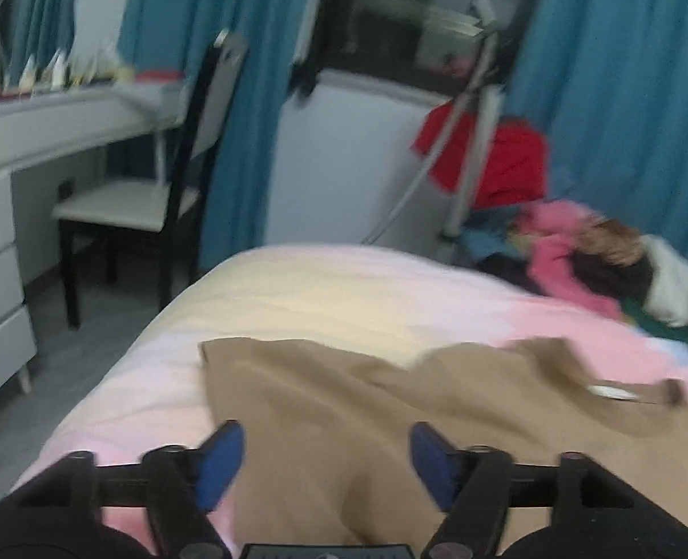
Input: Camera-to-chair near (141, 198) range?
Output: 110.9cm
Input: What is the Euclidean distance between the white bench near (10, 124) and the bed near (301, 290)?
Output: 77.5cm
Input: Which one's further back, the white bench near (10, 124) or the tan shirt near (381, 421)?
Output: the white bench
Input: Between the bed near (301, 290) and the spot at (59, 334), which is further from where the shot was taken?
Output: the spot at (59, 334)
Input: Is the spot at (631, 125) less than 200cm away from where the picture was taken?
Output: yes
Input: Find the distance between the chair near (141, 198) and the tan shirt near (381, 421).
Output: 109.9cm
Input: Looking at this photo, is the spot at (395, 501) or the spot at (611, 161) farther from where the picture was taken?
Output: the spot at (611, 161)
